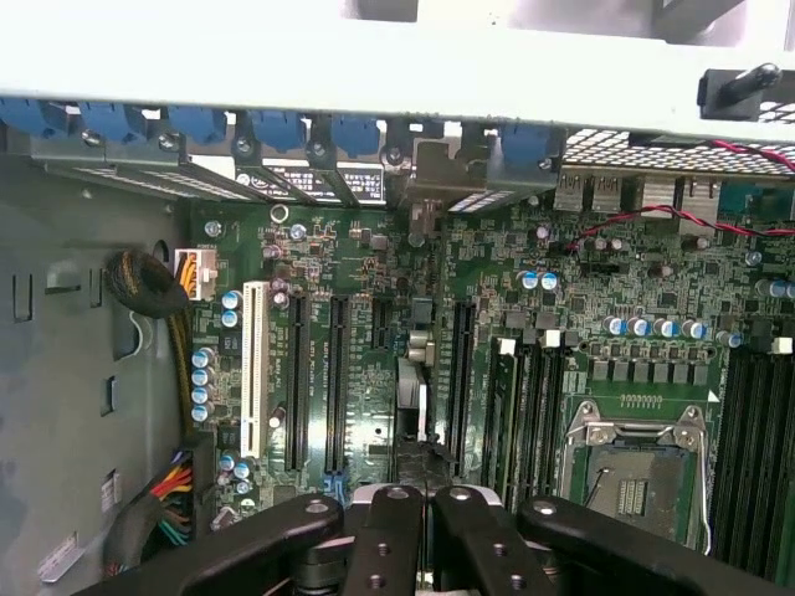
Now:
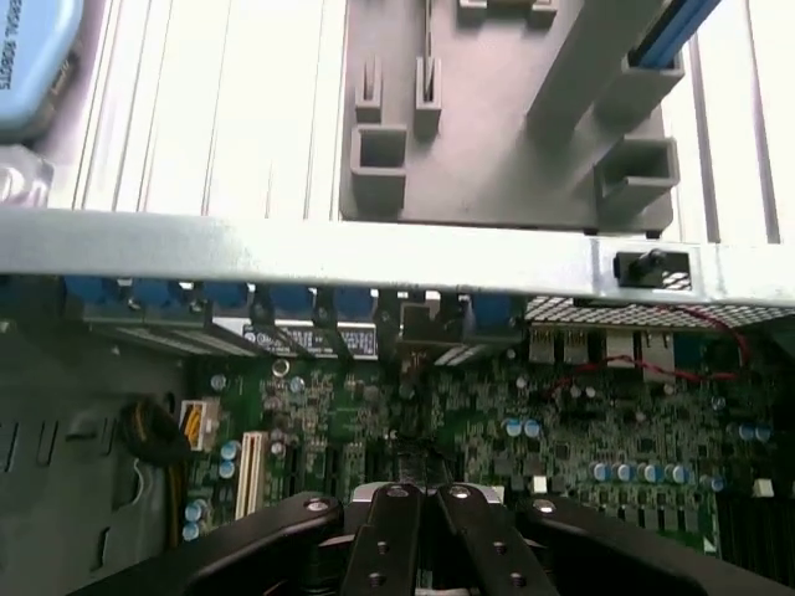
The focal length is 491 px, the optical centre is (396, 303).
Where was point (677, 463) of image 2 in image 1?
[697, 319]
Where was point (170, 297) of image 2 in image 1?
[132, 129]
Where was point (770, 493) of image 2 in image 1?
[789, 350]
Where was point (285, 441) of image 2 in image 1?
[287, 291]
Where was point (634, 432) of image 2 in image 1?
[656, 286]
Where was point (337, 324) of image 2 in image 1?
[337, 164]
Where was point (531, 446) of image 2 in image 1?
[546, 299]
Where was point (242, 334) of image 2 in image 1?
[233, 176]
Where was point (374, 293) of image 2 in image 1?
[381, 125]
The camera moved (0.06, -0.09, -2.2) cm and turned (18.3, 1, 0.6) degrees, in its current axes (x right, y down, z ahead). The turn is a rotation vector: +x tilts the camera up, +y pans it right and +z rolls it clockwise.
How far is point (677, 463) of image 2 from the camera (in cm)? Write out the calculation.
In image 1: (697, 319)
Lens distortion: small
With the camera's turn undone = (697, 319) rotated by (-18.3, -1, -0.6) degrees = (705, 479)
Shift in x = 705 − 677 = 28 px
Pixels from centre = 705 − 396 = 309 px
Depth = (focal length × move right − pixels from centre × move ahead) ÷ shift = (491 × 0.06 − 309 × (-2.2)) ÷ 28 = (29.46 − (-679.8)) ÷ 28 = 709.26 ÷ 28 = 25.3 cm
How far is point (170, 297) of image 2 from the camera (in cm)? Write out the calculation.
In image 1: (132, 129)
Lens distortion: small
With the camera's turn undone = (132, 129) rotated by (-18.3, -1, -0.6) degrees = (135, 294)
Shift in x = 135 − 170 = -35 px
Pixels from centre = 135 − 396 = -261 px
Depth = (focal length × move right − pixels from centre × move ahead) ÷ shift = (491 × 0.06 − (-261) × (-2.2)) ÷ (-35) = (29.46 − 574.2) ÷ (-35) = -544.74 ÷ (-35) = 15.6 cm
